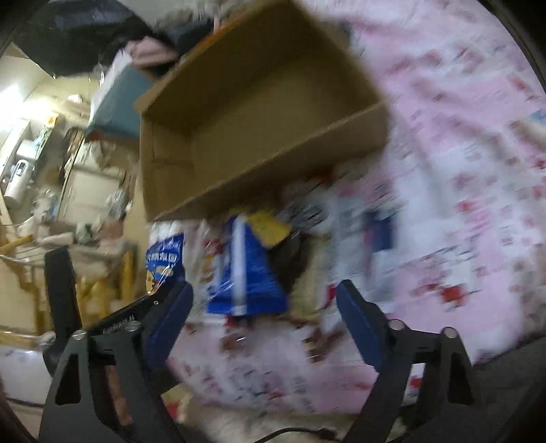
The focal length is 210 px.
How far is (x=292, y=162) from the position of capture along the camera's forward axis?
0.168 m

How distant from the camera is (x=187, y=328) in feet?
0.953

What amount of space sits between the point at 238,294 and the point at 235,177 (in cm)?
10.1

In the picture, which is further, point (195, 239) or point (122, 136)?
point (122, 136)

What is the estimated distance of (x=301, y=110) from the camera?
230mm

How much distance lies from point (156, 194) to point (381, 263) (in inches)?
10.94

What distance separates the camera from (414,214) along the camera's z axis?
15.2cm

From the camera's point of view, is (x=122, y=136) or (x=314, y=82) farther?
(x=122, y=136)

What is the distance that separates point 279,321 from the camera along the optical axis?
209 mm

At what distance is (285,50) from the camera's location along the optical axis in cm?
20.7

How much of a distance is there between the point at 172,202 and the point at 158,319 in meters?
0.232

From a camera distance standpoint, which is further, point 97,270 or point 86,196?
point 86,196

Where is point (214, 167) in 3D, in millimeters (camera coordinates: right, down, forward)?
(-76, -92, 308)

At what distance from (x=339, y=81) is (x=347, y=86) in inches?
0.59

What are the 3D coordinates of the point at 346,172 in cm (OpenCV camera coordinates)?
(8.6, -5.7, 20.5)

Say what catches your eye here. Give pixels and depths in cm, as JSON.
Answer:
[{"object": "box", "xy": [266, 164], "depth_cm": 15.4}]

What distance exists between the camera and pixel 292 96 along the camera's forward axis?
0.234m

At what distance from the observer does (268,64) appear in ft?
0.762
